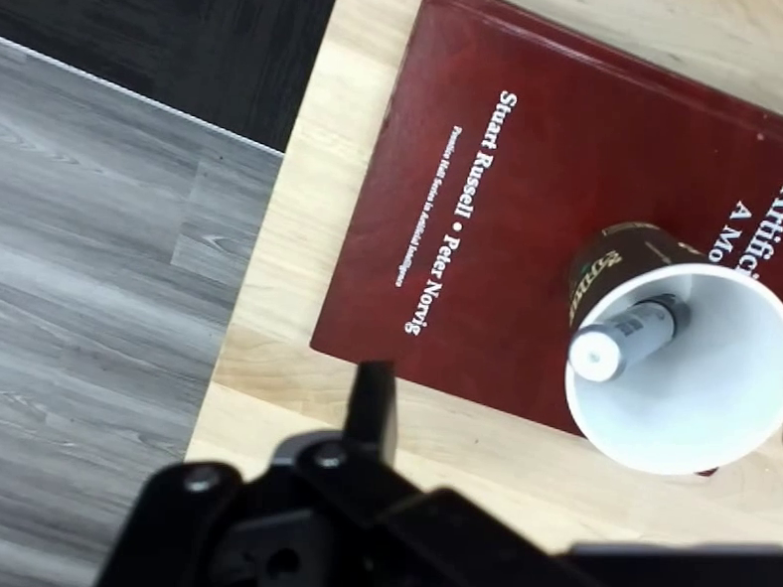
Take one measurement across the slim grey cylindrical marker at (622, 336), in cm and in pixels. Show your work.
True size ≈ 1.9 cm
Opposite edges: (613, 315), (634, 364)
Size in pixels = √((634 − 613)² + (364 − 315)²) = 53 px
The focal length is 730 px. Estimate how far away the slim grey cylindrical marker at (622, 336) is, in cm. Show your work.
Distance = focal length × true size / size in pixels = 730 × 1.9 / 53 = 26.2 cm
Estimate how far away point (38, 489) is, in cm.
151.2
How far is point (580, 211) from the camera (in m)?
0.361
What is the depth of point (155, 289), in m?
1.344
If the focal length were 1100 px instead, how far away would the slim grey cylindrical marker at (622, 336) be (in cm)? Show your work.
Distance = focal length × true size / size in pixels = 1100 × 1.9 / 53 = 39.4 cm
